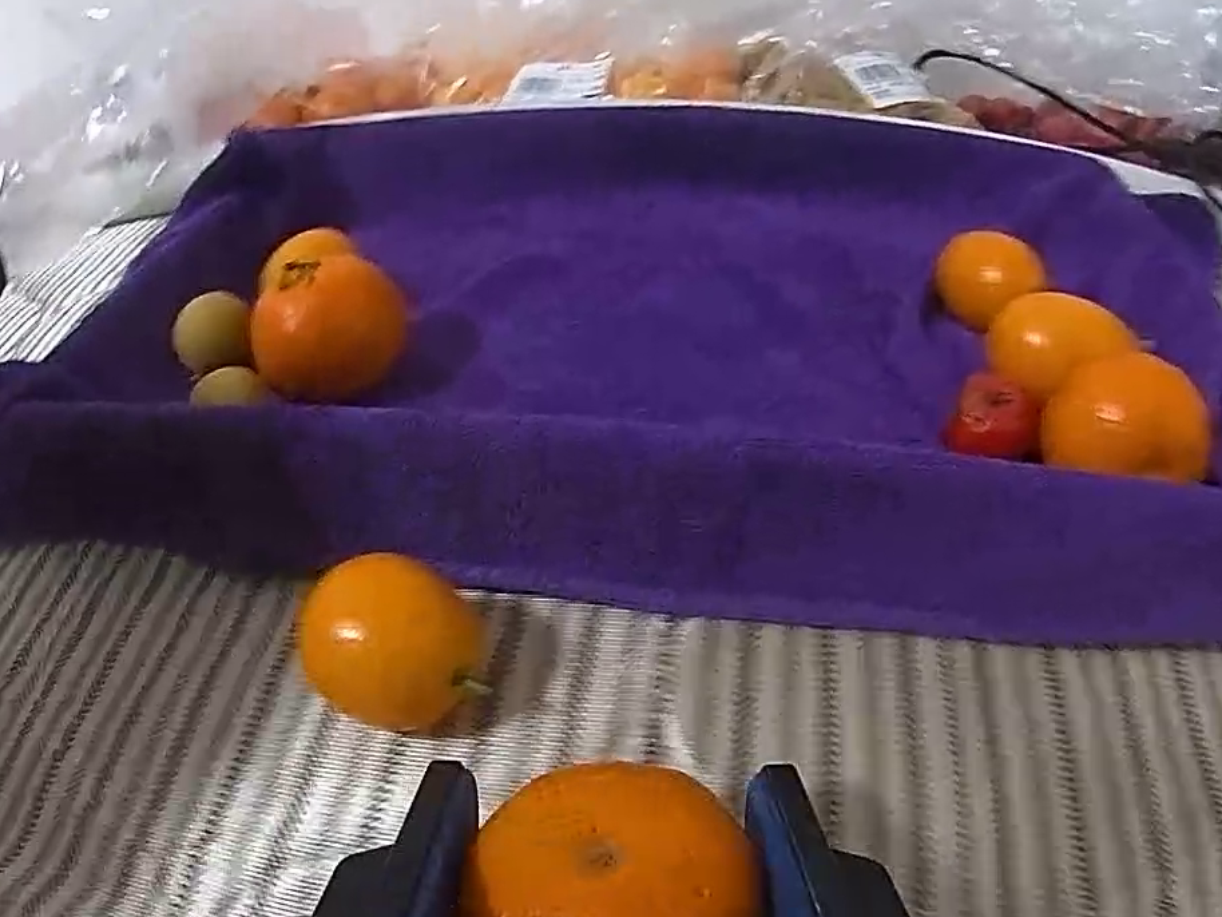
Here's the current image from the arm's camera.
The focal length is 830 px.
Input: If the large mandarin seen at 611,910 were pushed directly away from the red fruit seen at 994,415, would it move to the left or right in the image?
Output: Left
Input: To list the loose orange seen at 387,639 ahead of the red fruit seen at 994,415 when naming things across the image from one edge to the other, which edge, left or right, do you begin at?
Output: Left
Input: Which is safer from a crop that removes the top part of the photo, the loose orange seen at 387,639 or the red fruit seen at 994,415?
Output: The loose orange
